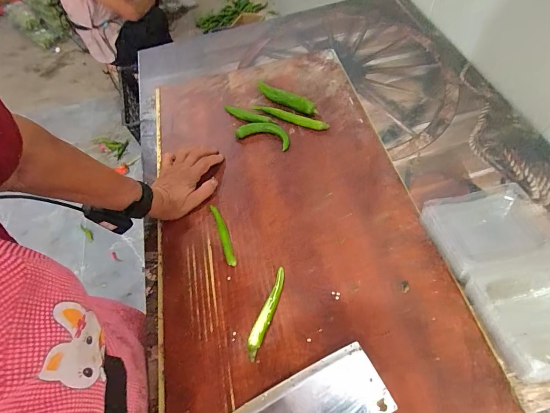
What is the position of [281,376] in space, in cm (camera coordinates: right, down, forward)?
(0.8, 20.4, 38.8)

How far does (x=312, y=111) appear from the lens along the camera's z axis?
0.61m

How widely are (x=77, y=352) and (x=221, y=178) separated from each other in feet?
1.14

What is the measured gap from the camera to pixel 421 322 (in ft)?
1.34

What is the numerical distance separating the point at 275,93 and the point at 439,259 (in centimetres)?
42.3

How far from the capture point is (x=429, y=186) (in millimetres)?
541

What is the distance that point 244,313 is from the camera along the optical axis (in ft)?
1.43

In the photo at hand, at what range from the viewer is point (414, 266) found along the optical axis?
450mm

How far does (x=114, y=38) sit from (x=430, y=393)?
188.8cm

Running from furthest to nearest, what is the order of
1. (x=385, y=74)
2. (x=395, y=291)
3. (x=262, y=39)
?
(x=262, y=39)
(x=385, y=74)
(x=395, y=291)

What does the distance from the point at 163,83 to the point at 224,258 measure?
494 millimetres

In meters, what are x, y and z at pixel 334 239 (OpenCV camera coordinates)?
(0.090, 0.049, 0.486)

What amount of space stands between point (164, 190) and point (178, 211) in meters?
0.04

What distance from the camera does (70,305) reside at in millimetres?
256

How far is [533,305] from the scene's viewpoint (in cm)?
40.1

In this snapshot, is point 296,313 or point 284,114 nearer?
point 296,313

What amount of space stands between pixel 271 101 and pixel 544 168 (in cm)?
49.2

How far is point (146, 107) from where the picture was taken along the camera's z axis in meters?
0.69

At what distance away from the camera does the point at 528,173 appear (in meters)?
0.53

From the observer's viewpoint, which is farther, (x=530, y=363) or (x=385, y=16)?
(x=385, y=16)

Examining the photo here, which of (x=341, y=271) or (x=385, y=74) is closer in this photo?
(x=341, y=271)

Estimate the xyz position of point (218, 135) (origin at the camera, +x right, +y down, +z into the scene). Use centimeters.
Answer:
(-10.9, -13.5, 61.7)

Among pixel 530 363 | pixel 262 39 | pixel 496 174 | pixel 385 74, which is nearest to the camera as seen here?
pixel 530 363
